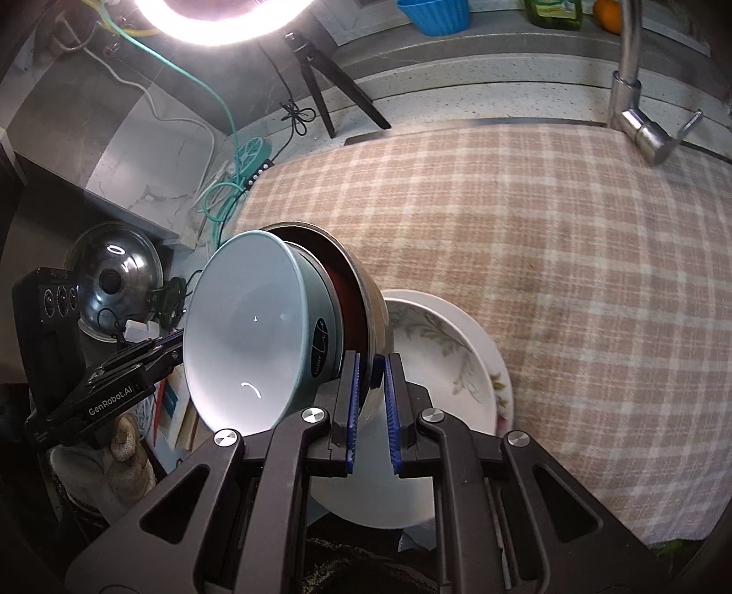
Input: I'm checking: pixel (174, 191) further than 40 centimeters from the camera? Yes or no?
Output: yes
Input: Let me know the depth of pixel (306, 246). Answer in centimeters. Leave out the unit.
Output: 15.0
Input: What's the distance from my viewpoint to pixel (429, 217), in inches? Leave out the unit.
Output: 10.5
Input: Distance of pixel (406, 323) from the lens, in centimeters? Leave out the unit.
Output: 21.4
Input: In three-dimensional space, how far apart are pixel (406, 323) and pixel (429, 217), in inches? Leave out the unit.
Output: 4.5
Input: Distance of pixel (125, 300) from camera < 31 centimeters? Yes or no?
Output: no
